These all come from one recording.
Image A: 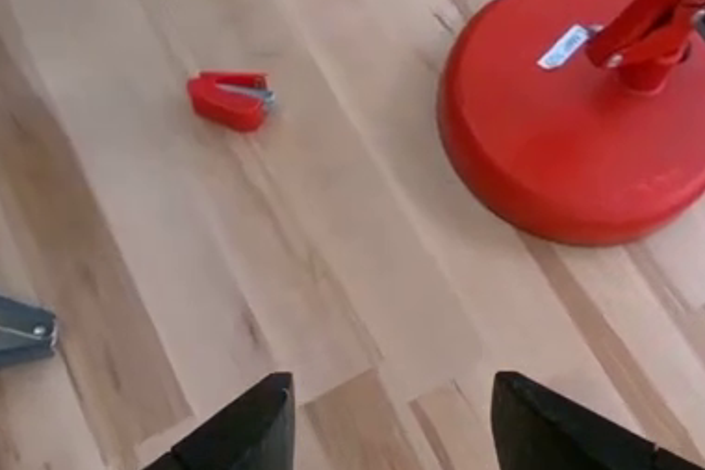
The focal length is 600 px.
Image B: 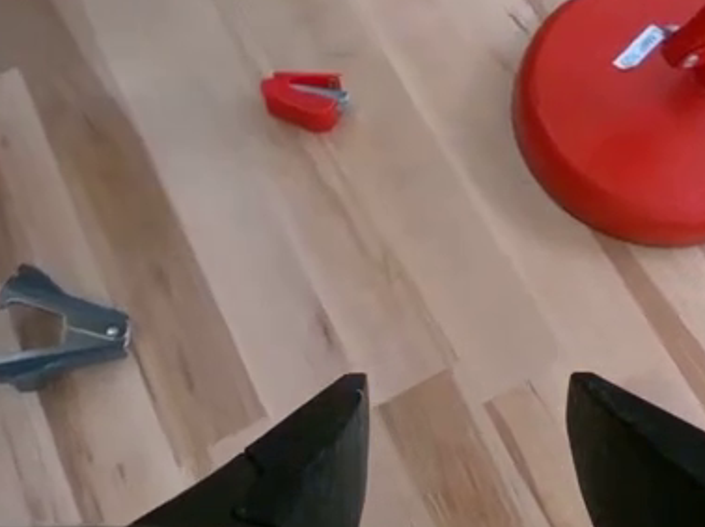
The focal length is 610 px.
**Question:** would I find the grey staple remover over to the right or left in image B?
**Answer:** Left.

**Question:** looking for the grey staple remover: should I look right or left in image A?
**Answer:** Left.

